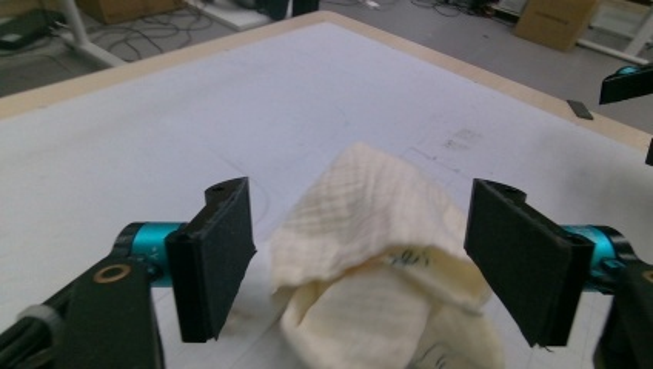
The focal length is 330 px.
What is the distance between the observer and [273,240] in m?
0.188

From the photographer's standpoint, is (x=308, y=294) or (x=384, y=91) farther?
(x=384, y=91)

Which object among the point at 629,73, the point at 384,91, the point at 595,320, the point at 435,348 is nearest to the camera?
the point at 435,348

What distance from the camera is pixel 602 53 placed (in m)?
2.605

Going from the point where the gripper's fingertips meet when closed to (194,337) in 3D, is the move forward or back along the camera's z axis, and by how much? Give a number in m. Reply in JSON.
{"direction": "back", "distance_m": 0.041}

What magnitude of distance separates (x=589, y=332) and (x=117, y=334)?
251 mm

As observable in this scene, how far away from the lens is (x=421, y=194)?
0.564 feet

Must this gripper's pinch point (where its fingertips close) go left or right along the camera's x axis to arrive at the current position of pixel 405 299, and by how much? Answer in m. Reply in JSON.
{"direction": "right", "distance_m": 0.023}

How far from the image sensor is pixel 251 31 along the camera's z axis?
1.611ft

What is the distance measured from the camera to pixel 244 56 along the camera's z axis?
413mm

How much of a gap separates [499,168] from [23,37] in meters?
2.159

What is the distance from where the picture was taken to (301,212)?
0.196 meters

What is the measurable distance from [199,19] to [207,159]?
2192 millimetres

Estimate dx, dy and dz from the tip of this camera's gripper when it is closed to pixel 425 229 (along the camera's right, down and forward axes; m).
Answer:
(0.032, 0.013, 0.029)

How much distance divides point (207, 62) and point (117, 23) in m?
1.978

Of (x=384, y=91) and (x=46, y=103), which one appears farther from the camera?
(x=384, y=91)

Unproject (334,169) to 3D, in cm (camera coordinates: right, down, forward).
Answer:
(0.6, -0.8, 20.9)

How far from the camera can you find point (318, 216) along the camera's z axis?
0.626ft

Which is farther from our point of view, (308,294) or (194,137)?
(194,137)

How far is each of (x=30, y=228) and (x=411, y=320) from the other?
230 mm

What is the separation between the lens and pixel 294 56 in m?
0.432

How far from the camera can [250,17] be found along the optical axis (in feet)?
6.874

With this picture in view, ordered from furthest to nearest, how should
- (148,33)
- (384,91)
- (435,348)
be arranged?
(148,33)
(384,91)
(435,348)

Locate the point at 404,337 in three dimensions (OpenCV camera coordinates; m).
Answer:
(0.033, 0.064, 0.137)

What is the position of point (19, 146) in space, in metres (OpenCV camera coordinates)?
(-0.234, -0.028, 0.253)

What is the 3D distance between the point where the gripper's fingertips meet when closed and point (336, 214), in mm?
76

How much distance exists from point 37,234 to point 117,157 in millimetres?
77
